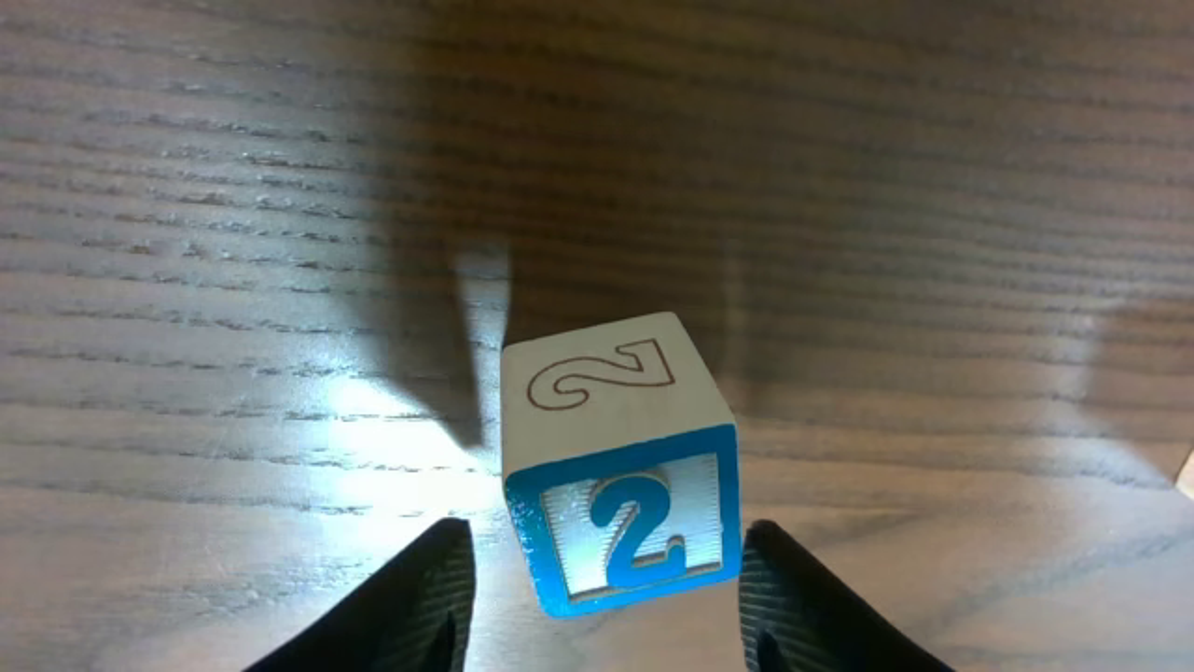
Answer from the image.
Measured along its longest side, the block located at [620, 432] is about 0.041 m.
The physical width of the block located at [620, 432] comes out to 0.029 m.
